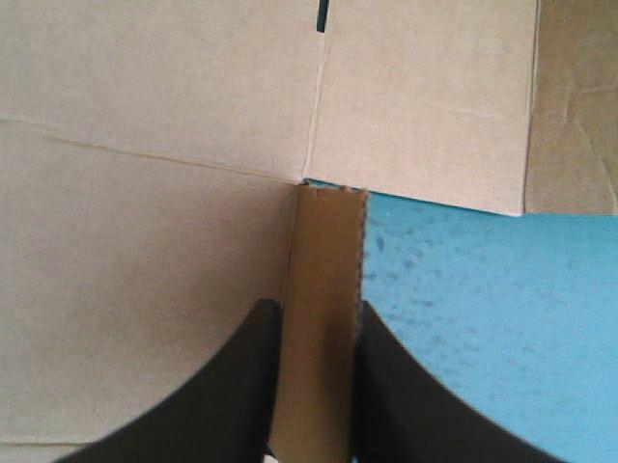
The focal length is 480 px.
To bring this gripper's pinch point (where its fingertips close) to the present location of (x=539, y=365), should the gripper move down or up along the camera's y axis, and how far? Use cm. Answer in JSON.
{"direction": "down", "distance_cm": 4.2}

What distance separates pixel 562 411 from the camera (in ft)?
0.758

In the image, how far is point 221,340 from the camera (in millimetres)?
175

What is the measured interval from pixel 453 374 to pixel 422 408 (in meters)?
0.150

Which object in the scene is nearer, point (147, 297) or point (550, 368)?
point (147, 297)

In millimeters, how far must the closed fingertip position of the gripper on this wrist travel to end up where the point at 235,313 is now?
62

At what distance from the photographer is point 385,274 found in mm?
202

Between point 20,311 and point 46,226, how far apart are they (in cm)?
2.8

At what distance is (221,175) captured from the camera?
178 millimetres

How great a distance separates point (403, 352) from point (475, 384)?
14.3 centimetres

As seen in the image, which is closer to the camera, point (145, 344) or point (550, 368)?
point (145, 344)

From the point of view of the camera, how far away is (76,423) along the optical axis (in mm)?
158

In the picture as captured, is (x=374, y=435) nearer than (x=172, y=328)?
Yes

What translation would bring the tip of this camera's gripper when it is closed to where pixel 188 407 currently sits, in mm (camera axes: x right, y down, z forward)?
(-19, -2, -49)

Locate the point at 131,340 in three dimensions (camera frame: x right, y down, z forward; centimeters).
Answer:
(-6.0, 4.5, 16.5)

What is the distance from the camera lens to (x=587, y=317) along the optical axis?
0.787ft

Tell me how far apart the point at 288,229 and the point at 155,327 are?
5.9 centimetres

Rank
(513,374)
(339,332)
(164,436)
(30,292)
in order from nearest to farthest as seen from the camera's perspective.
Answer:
(164,436)
(339,332)
(30,292)
(513,374)

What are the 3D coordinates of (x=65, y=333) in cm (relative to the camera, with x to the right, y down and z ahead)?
(-8.0, 4.1, 15.8)

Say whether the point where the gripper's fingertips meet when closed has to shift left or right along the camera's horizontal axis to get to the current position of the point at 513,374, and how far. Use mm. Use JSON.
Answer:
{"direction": "right", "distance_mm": 94}

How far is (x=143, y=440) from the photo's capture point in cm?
6.3

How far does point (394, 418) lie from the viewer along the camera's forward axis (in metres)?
0.071

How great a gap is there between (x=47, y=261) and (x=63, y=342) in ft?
0.089

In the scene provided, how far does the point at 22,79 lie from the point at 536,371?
0.244 m

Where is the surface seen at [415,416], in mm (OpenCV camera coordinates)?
(16, 31, 72)

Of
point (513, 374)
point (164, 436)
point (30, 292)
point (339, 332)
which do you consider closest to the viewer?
point (164, 436)

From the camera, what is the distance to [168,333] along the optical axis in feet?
0.554
